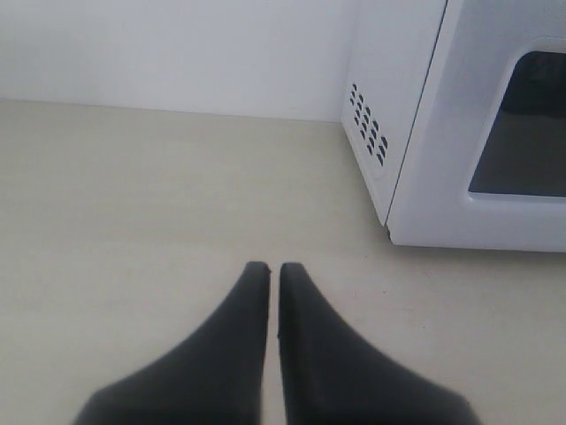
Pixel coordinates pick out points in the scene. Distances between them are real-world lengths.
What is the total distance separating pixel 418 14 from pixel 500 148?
0.129 meters

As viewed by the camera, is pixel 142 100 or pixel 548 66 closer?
pixel 548 66

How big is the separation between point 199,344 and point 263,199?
40.7 centimetres

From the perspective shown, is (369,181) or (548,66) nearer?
(548,66)

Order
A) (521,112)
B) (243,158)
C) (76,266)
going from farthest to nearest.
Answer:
(243,158)
(76,266)
(521,112)

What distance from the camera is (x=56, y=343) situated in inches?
12.22

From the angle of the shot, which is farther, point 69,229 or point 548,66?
point 69,229

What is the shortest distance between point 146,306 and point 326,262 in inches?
6.34

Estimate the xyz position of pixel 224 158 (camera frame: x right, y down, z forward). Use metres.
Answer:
(-0.072, -0.044, 0.551)

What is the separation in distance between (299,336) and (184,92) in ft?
1.971

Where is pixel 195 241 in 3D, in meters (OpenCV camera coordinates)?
(-0.081, 0.046, 0.413)

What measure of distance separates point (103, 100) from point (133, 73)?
6.5 cm

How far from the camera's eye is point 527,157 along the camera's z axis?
1.195 ft

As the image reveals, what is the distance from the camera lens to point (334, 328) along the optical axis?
0.082 m

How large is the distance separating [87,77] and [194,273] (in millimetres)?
390

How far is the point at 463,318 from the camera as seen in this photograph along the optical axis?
359mm

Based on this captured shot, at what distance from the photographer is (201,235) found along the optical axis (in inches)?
16.56

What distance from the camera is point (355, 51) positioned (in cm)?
57.3

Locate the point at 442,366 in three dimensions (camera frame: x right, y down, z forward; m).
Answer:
(0.117, 0.126, 0.319)

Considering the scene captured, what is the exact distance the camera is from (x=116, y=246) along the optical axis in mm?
398

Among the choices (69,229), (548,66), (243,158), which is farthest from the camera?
(243,158)

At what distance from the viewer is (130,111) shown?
64.5cm

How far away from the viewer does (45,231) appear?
0.408 m
